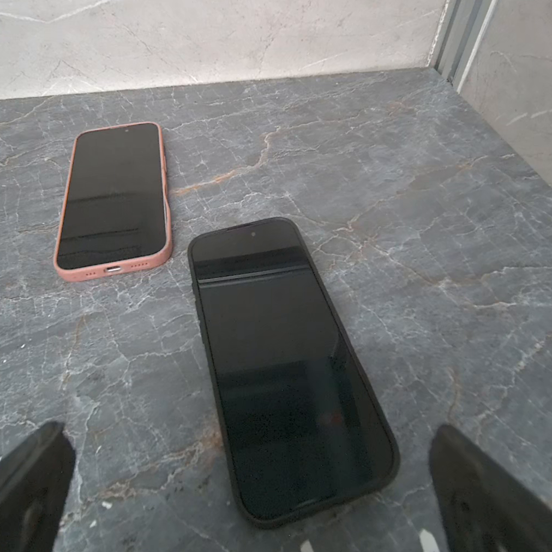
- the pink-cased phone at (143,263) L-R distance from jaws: left: 0.071 m
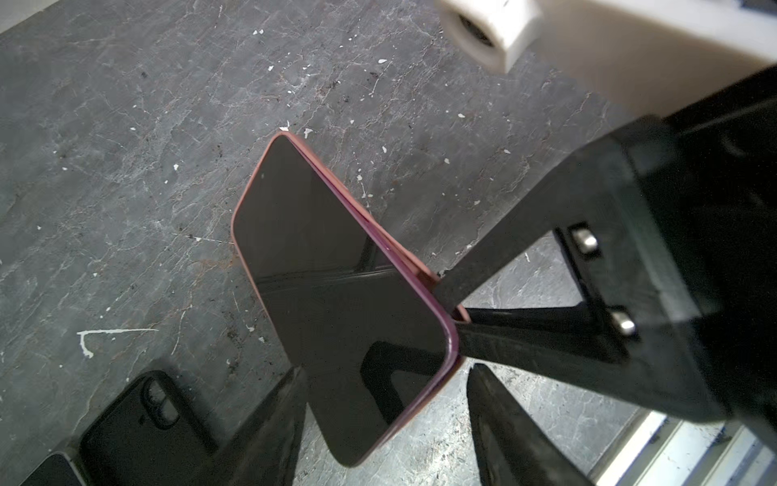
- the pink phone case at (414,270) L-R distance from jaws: right: 0.011 m
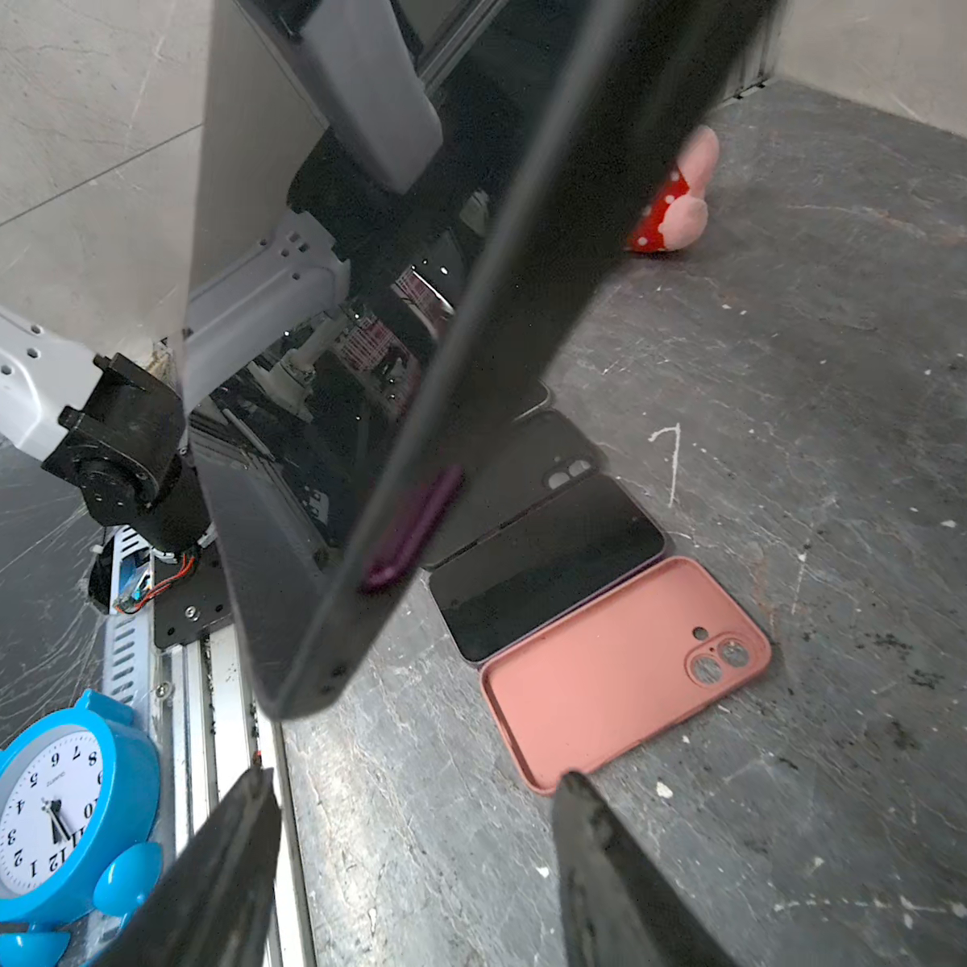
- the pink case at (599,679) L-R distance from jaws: right: 0.103 m
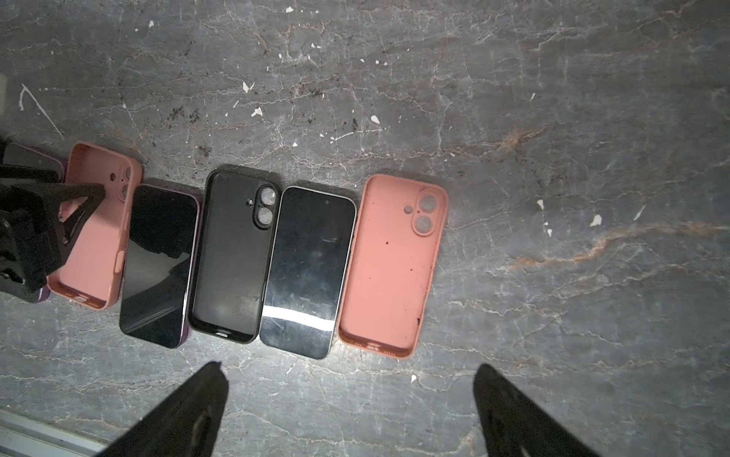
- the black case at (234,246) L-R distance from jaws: left: 0.117 m
